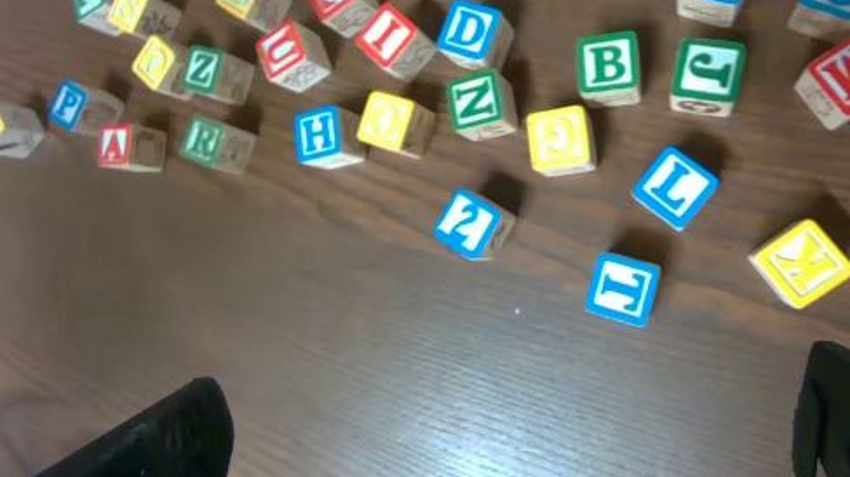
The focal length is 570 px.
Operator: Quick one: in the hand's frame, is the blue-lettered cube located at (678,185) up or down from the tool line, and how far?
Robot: down by 3.5 cm
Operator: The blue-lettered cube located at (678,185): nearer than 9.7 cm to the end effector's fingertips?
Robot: nope
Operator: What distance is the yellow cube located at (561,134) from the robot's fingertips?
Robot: 21.1 cm
